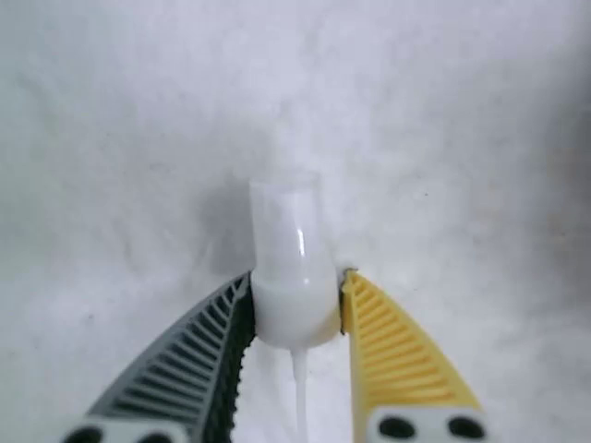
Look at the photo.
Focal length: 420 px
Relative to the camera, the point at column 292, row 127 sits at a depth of 123 millimeters.
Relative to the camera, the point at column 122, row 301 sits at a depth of 134 millimeters.
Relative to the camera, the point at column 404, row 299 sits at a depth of 136 millimeters.
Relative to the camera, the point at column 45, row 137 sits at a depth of 121 millimeters.
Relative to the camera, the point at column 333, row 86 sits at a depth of 120 millimeters.
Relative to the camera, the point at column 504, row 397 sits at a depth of 146 millimeters.
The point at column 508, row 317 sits 138 millimeters from the camera.
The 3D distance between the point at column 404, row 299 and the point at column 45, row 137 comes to 120 millimeters.
